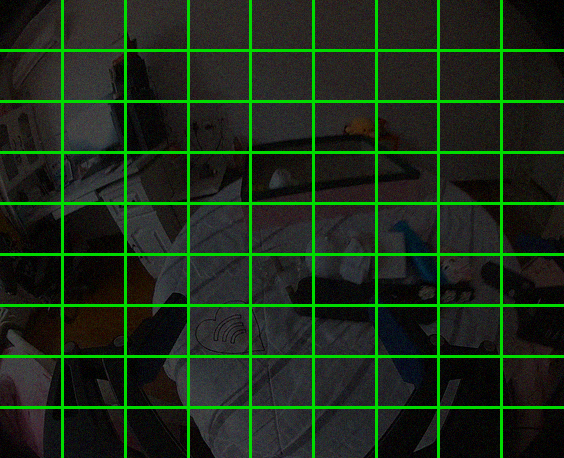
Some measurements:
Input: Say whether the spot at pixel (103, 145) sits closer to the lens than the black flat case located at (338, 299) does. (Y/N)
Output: N
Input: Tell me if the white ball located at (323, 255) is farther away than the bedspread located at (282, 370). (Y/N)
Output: Y
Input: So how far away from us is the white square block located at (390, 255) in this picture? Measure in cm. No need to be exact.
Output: 20 cm
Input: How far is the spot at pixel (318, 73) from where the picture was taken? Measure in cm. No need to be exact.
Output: 104 cm
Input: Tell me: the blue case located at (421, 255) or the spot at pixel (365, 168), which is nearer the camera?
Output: the blue case located at (421, 255)
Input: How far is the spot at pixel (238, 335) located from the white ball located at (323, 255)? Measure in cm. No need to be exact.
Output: 11 cm
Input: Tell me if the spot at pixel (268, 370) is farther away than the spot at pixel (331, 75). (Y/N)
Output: N
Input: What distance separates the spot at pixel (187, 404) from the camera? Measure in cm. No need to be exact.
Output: 14 cm
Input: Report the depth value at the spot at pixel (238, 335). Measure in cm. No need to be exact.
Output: 18 cm
